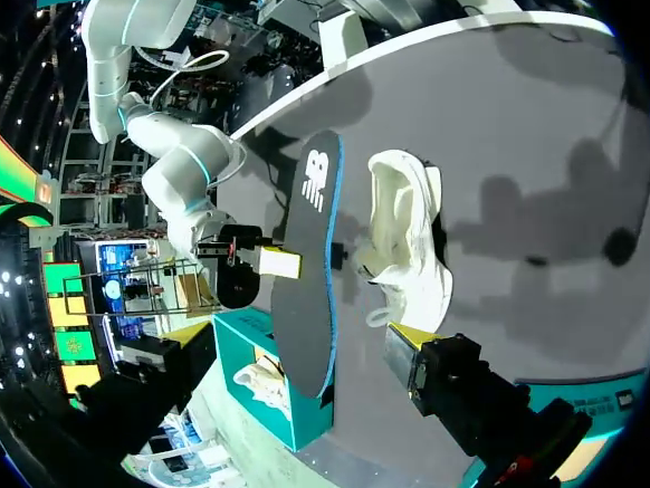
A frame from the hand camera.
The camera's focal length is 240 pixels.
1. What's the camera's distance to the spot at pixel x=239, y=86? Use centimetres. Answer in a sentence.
The distance from the camera to the spot at pixel x=239, y=86 is 219.4 centimetres.
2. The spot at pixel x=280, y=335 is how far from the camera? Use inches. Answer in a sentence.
From where the picture was taken, the spot at pixel x=280, y=335 is about 9.3 inches away.
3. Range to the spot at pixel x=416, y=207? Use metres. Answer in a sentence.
The spot at pixel x=416, y=207 lies at roughly 0.282 metres from the camera.
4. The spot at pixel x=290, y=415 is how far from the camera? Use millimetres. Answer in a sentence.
The range from the camera to the spot at pixel x=290, y=415 is 410 millimetres.
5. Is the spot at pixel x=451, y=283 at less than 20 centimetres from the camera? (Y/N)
N
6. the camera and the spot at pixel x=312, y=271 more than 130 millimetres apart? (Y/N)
Y
